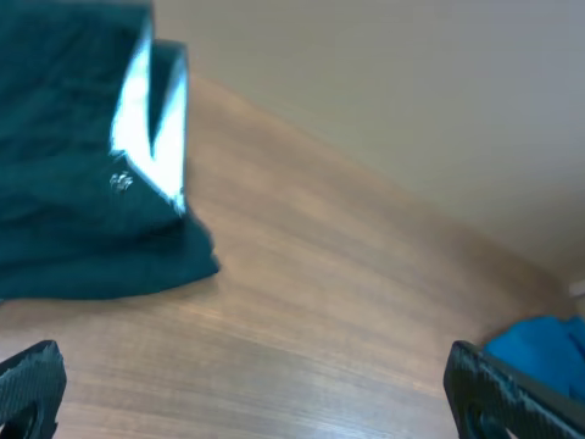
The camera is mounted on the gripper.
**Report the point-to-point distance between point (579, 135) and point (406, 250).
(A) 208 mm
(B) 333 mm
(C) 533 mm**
B

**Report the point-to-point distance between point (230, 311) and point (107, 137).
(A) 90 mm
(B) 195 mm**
B

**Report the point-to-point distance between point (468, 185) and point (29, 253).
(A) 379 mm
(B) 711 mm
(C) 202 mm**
B

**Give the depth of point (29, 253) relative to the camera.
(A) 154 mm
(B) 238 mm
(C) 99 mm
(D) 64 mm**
B

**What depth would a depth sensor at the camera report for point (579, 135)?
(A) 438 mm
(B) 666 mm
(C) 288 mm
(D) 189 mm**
B

